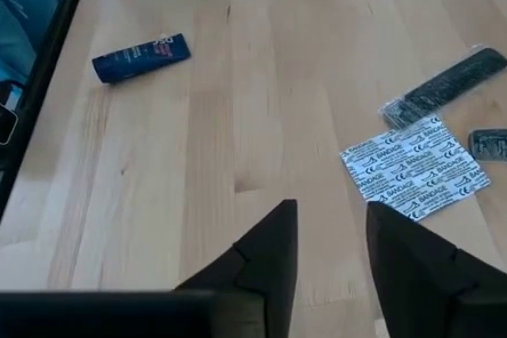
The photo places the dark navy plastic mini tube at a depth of 16.2 in.
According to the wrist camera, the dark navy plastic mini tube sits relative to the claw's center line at 0.4 in up.
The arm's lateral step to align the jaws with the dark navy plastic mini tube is 7.5 in left.
